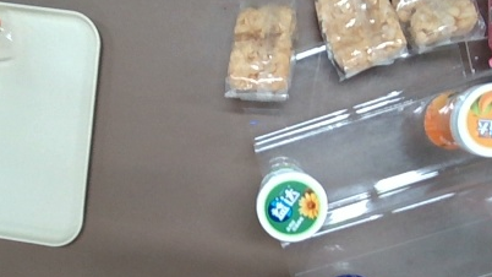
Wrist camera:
- Before I pick it up, is the green gum seen at (291,205) wider than 4 centimeters? True or false?
= true
